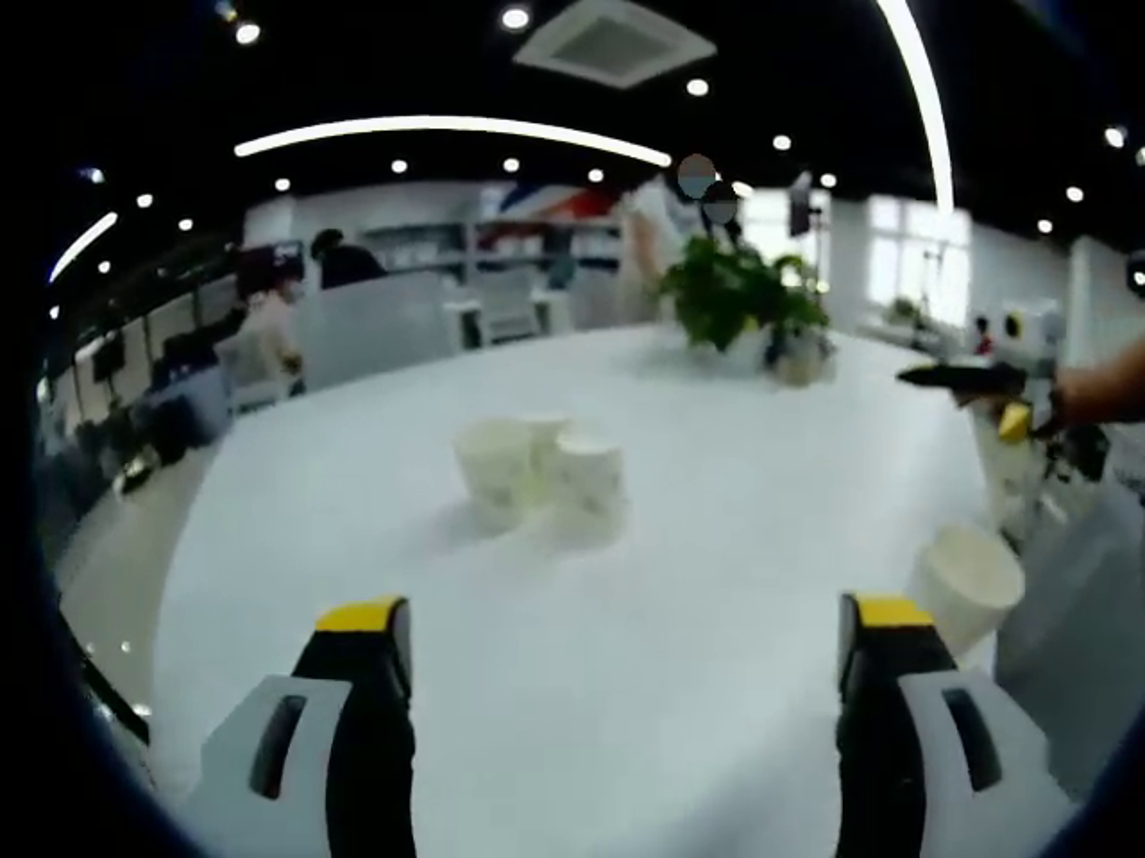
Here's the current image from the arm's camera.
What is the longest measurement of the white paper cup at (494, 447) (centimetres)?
9.9 centimeters
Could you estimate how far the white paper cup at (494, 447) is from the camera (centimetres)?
30.0 centimeters
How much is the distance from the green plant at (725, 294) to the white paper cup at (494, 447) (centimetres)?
57.2 centimeters
